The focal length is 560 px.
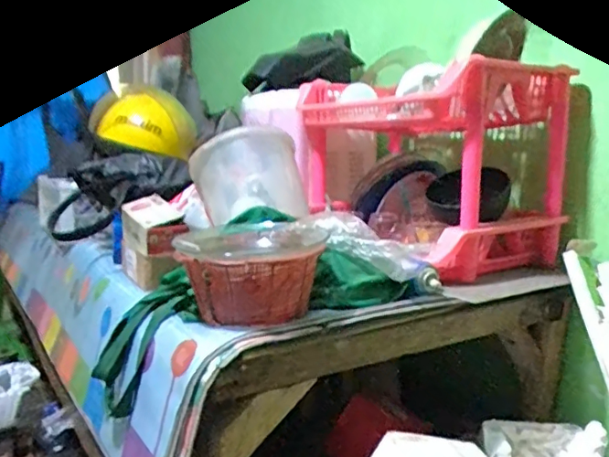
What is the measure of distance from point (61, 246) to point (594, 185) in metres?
1.146

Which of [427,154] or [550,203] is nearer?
[550,203]

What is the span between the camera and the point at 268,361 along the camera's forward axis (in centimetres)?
67.9

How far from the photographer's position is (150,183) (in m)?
1.076

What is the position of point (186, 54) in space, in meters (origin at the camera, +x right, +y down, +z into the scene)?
(-0.407, -0.599, 1.916)

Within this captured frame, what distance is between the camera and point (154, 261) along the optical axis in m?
0.902

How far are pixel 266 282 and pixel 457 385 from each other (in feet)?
1.879

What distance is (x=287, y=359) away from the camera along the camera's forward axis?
0.695 m

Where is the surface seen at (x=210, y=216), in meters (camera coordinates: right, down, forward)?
(-0.169, -0.022, 1.005)

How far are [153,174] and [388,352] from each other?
1.889 feet

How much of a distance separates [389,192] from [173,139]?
0.474 metres

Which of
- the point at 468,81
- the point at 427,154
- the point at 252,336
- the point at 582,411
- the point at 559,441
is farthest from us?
the point at 427,154

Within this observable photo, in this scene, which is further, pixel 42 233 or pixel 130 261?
pixel 42 233

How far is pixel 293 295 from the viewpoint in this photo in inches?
28.33

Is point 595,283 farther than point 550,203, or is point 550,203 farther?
point 550,203

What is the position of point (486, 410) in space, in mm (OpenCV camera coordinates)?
(356, 356, 1086)

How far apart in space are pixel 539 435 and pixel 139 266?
745mm

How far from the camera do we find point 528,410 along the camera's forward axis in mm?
1080

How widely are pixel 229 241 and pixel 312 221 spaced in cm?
12.6

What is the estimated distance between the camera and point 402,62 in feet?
3.978

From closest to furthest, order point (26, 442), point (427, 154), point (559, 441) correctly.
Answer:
point (559, 441)
point (427, 154)
point (26, 442)

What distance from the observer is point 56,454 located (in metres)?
1.420

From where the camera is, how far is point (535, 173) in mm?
1117
